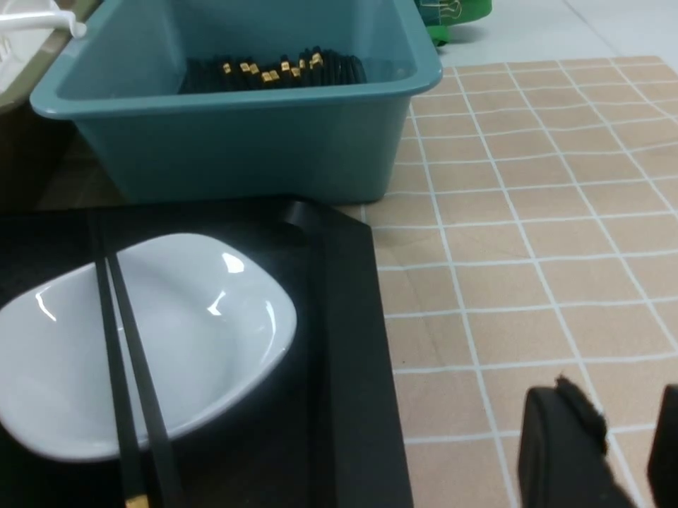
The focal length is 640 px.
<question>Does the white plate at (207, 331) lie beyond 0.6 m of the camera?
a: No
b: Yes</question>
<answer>a</answer>
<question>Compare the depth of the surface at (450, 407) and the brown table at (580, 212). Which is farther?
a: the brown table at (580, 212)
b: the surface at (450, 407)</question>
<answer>a</answer>
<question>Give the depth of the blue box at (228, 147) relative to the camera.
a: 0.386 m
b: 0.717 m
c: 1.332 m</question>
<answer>a</answer>
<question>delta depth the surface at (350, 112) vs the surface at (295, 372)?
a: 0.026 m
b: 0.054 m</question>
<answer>b</answer>
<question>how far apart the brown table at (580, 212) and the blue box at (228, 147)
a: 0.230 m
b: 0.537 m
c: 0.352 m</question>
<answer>a</answer>
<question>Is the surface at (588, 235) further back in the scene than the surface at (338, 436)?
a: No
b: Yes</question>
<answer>b</answer>
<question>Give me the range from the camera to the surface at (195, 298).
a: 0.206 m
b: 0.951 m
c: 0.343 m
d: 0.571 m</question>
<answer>c</answer>
